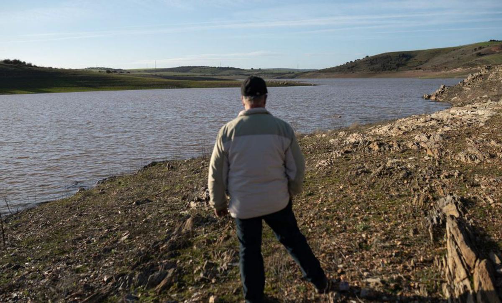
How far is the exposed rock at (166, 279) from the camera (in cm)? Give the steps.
Edge pixels: (175, 269), (157, 292)
Actual size: about 39.8 cm
Size in the image = sqrt((175 - 157)^2 + (292 - 269)^2) = 29 px
Focal length: about 380 px
Distance = focal length * actual size / size in the image = 380 * 39.8 / 29 = 521.5 cm
